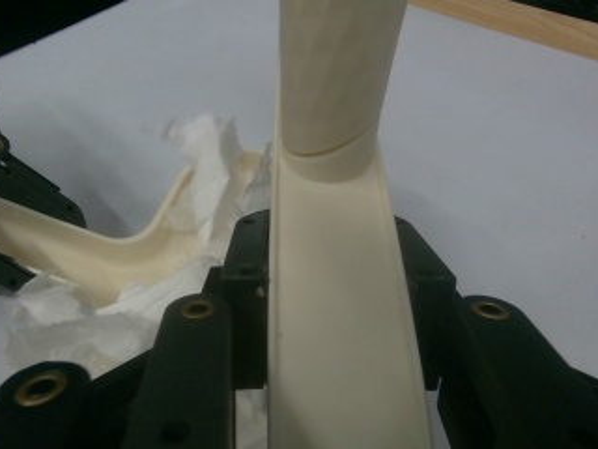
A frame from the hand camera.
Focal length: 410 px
Point (x=469, y=167) is at a depth of 24 cm.
The segment joining the dustpan seen at (x=99, y=247) and point (x=469, y=167) has a length of 20 cm.
The scene depth at point (x=488, y=356) is 6 cm.
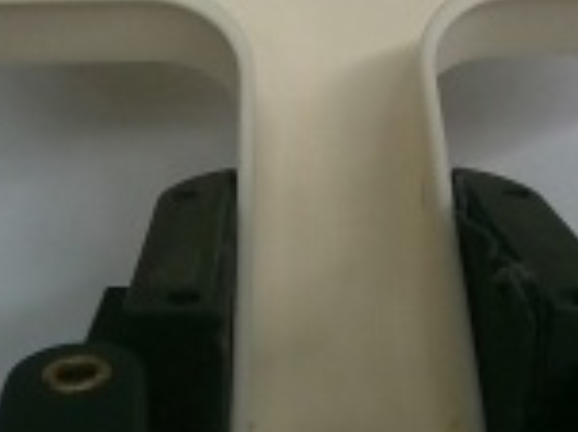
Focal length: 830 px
Point (x=461, y=5) is at a depth of 10 cm.
The segment joining point (x=365, y=181) and point (x=495, y=334) has a length of 3 cm.
The scene depth at point (x=495, y=334) is 8 cm.
